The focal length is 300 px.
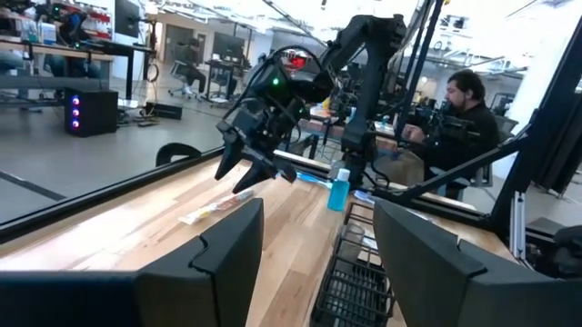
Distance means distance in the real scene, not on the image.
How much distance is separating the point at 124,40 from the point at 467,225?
13.797ft

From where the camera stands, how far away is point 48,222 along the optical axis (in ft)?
1.282

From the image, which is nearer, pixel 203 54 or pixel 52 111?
pixel 52 111

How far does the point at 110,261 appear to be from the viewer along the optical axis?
0.358 m

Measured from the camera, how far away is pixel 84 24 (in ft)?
10.583

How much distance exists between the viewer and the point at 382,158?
1806 millimetres

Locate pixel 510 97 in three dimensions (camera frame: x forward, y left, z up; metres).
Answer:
(3.843, -2.870, 0.902)

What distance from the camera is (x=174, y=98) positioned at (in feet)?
14.993

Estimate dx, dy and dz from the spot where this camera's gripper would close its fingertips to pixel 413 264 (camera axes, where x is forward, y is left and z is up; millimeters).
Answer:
(-32, -22, -7)

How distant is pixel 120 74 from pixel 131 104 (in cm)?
46.3

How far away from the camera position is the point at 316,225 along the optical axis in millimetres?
553

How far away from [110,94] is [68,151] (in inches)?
32.77

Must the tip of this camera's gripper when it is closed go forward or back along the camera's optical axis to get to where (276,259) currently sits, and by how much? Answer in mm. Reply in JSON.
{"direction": "forward", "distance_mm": 321}

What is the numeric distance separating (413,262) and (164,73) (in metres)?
4.989

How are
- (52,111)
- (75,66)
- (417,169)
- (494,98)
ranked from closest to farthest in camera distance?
(417,169), (75,66), (52,111), (494,98)

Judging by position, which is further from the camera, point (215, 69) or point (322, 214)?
point (215, 69)

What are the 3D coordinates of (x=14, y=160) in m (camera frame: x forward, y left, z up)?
(2.227, 2.129, 0.043)

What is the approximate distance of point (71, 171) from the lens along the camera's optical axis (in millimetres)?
2239

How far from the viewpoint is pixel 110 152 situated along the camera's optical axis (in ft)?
9.072

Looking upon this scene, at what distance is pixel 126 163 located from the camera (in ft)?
8.439

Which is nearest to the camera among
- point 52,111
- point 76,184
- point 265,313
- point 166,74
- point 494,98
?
point 265,313

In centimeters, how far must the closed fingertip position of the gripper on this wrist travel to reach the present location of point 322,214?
50.0

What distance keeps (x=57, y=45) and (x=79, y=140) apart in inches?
37.18

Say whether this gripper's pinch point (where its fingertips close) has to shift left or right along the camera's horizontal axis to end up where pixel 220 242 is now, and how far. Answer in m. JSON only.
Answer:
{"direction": "left", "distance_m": 0.028}

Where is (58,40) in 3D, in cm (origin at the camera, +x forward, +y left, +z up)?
(298.0, 239.5, 128.5)

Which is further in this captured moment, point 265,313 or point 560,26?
point 560,26

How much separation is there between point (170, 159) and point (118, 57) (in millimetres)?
3769
